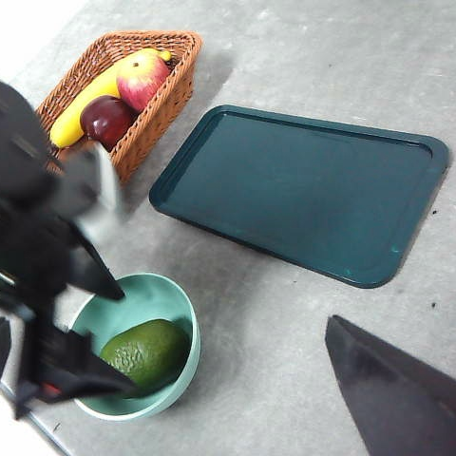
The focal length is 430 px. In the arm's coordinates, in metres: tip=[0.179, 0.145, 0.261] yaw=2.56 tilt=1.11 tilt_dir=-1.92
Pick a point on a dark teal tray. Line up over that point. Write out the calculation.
Dark teal tray: pixel (303, 190)
Spot straight below the gripper: below the image
Offset right in the image ≈ 0.042 m
Offset up in the image ≈ 0.240 m
Image right, in the arm's axes = (cos(yaw), sin(yaw)) = (cos(2.56), sin(2.56)) = (-0.836, 0.549)
Image up, in the arm's axes = (-sin(yaw), cos(yaw)) = (-0.549, -0.836)
Move = offset right * image right + offset up * image up = 0.042 * (-0.836, 0.549) + 0.240 * (-0.549, -0.836) = (-0.167, -0.178) m
Target = tip + move = (0.179, 0.145) + (-0.167, -0.178) = (0.012, -0.033) m
Distance to move = sqrt((-0.167)^2 + (-0.178)^2) = 0.244 m
Lined up to begin with (within 0.02 m)? 0.244 >= 0.02, so no
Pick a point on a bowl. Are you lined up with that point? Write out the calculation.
Bowl: pixel (180, 318)
Spot straight below the gripper: below the image
Offset right in the image ≈ -0.087 m
Offset up in the image ≈ 0.123 m
Image right, in the arm's axes = (cos(yaw), sin(yaw)) = (cos(2.56), sin(2.56)) = (-0.836, 0.549)
Image up, in the arm's axes = (-sin(yaw), cos(yaw)) = (-0.549, -0.836)
Move = offset right * image right + offset up * image up = -0.087 * (-0.836, 0.549) + 0.123 * (-0.549, -0.836) = (0.005, -0.151) m
Target = tip + move = (0.179, 0.145) + (0.005, -0.151) = (0.184, -0.006) m
Distance to move = sqrt(0.005^2 + (-0.151)^2) = 0.151 m
Lined up (within 0.02 m)? 0.151 >= 0.02, so no
